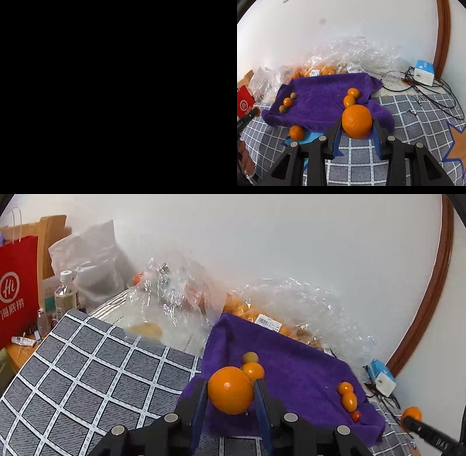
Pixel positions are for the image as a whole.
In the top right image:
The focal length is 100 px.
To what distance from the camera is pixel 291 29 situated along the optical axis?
37.0 cm

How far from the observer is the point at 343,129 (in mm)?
104

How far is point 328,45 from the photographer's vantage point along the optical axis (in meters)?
0.389

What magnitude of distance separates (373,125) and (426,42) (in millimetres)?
523

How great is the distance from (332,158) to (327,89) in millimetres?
287

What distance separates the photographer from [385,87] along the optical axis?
1.050ft

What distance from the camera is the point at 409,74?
0.368 m

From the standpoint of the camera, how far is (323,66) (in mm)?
419

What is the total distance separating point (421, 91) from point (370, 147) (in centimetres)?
26.7

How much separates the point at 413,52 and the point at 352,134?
49.7cm

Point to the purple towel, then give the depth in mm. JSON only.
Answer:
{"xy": [319, 98], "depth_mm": 302}

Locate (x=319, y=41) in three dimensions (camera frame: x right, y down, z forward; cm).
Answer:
(-16.2, -26.0, 41.8)

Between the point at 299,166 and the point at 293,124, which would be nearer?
the point at 299,166

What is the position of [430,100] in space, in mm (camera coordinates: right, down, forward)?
(260, 24, 240)

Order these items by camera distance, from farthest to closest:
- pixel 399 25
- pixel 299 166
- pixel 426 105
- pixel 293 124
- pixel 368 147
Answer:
pixel 399 25
pixel 426 105
pixel 293 124
pixel 368 147
pixel 299 166

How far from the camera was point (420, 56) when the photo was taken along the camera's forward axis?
0.392 m

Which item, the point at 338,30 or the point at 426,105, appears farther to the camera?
the point at 338,30

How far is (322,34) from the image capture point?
39.5cm
